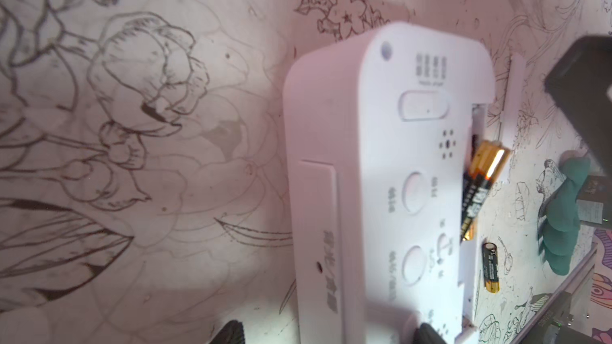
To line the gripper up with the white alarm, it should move 13 millimetres right and 76 millimetres up.
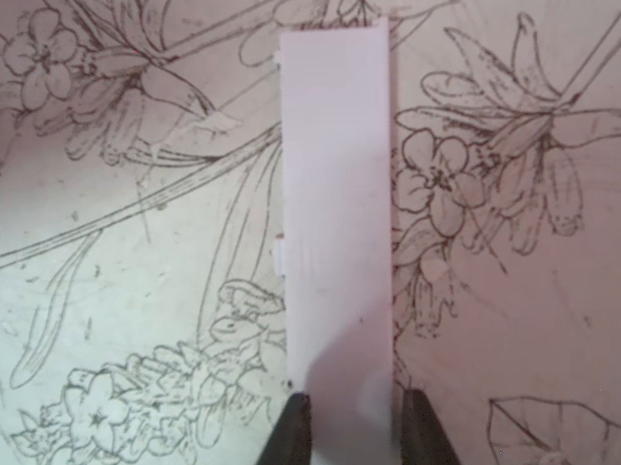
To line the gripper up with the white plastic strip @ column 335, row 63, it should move 6 millimetres left and 66 millimetres up.
